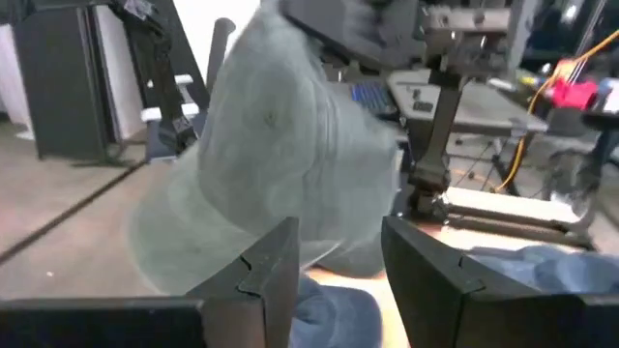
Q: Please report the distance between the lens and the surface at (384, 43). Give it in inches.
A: Estimated at 7.8in.
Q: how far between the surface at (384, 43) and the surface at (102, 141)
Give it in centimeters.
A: My estimate is 327.5cm.
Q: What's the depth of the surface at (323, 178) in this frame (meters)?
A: It's roughly 0.169m from the lens.
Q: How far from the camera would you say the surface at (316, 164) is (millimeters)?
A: It's about 165mm away.
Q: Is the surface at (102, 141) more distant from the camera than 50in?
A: Yes.
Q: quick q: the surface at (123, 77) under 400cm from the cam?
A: Yes.
